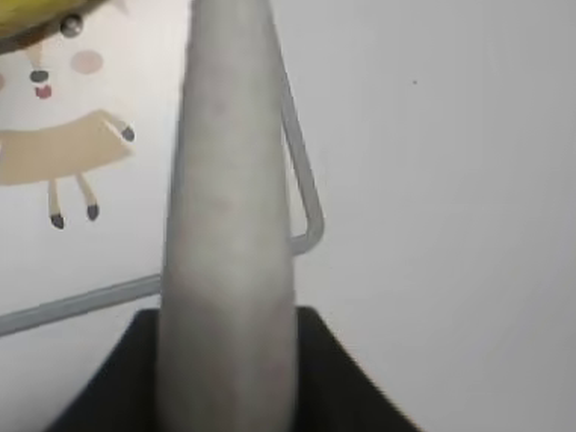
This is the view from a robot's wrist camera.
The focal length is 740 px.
The 3D distance between the handle at pixel (x=230, y=227) and the point at (x=346, y=225) comes to twenty-six centimetres.
The 3D distance between the point at (x=170, y=339) and the point at (x=97, y=70) comes to twenty-five centimetres.
The 3D distance between the point at (x=123, y=269) and the point at (x=312, y=156) comes to ten centimetres.
